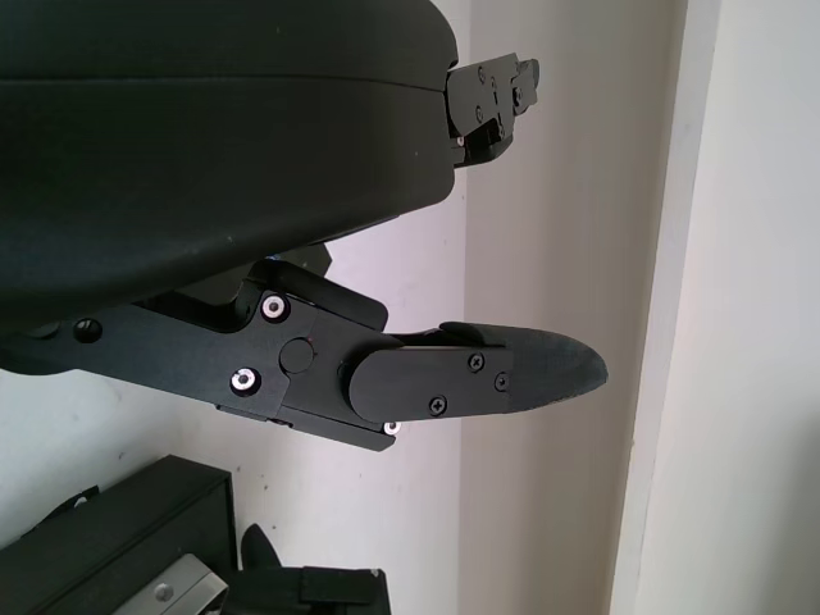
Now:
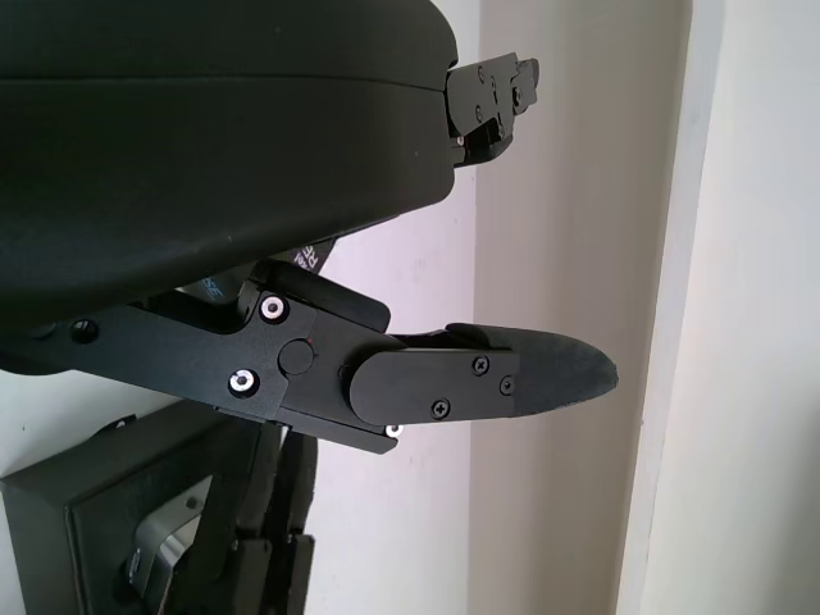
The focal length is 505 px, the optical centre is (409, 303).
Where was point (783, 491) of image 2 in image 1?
[778, 490]
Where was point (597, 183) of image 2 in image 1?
[588, 185]
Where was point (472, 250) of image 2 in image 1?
[459, 255]
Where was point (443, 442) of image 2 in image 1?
[436, 455]
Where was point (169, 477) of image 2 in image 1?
[135, 565]
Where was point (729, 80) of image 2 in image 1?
[723, 75]
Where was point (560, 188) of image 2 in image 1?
[550, 191]
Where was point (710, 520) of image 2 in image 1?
[705, 520]
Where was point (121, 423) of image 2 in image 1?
[81, 499]
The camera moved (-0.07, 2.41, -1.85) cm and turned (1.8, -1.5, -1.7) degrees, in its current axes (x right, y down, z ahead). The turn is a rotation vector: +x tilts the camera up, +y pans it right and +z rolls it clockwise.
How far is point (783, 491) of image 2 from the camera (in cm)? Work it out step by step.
In image 1: (778, 490)
Lens distortion: small
Without the rotation = (778, 490) rotated by (-1.8, 1.5, 1.7) degrees = (797, 524)
Disparity in y = 524 - 491 = 33 px
Pixels from centre = 524 - 303 = 221 px
Depth = (focal length · move down - pixels from centre · move ahead) / disparity = (505 · 2.41 - 221 · (-1.85)) / 33 = (1217.05 - (-408.85)) / 33 = 1625.9 / 33 = 49.3 cm
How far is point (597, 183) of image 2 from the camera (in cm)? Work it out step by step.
In image 1: (588, 185)
Lens distortion: small
Without the rotation = (588, 185) rotated by (-1.8, 1.5, 1.7) degrees = (605, 206)
Disparity in y = 206 - 183 = 23 px
Pixels from centre = 206 - 303 = -97 px
Depth = (focal length · move down - pixels from centre · move ahead) / disparity = (505 · 2.41 - (-97) · (-1.85)) / 23 = (1217.05 - 179.45) / 23 = 1037.6 / 23 = 45.1 cm
